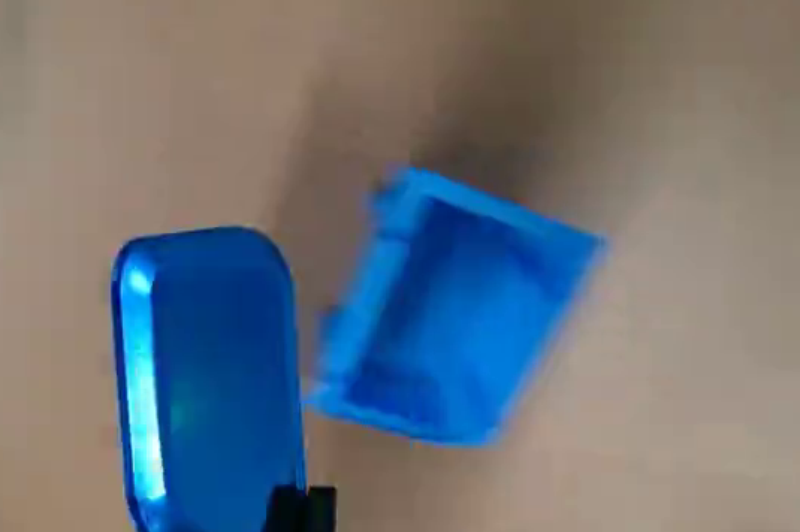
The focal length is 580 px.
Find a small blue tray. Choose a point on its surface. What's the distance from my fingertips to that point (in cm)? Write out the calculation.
Where the fingertips would meet: at (308, 510), depth ≈ 15.6 cm
Small blue tray: at (465, 283), depth ≈ 38.7 cm
Ahead = object depth − fingertip depth = 38.7 − 15.6 = 23.1 cm
Right of the fingertips ≈ 9.2 cm
Down from the fingertips ≈ -7.1 cm
Total distance = √(ahead² + right² + down²) = √(23.1² + 9.2² + (-7.1)²) = 25.9 cm
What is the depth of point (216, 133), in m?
0.348
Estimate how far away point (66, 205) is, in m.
0.365
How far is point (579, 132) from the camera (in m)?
0.348
